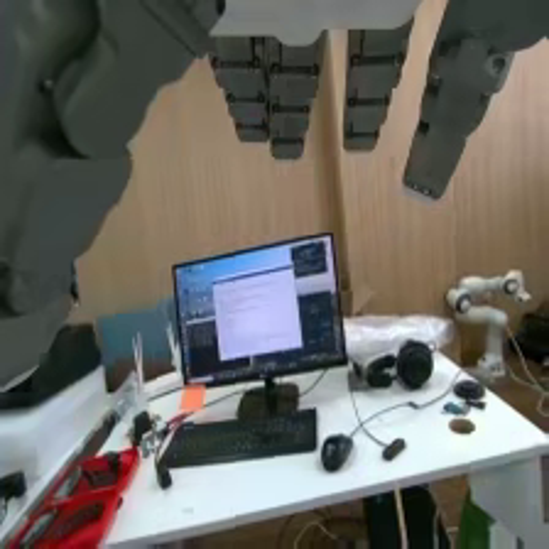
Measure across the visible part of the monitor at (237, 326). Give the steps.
True span ≈ 53.5 cm
Edges: (179, 333), (340, 315)
Span in the image = √((340 - 179)² + (333 - 315)²) = 162 px
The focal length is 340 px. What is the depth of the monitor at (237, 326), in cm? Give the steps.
Distance = focal length · true span / span in the image = 340 · 53.5 / 162 = 112.3 cm
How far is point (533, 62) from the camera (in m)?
2.657
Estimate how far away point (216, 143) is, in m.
2.725
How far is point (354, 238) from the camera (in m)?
2.598
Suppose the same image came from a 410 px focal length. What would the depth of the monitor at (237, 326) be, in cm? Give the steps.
Distance = focal length · true span / span in the image = 410 · 53.5 / 162 = 135.4 cm
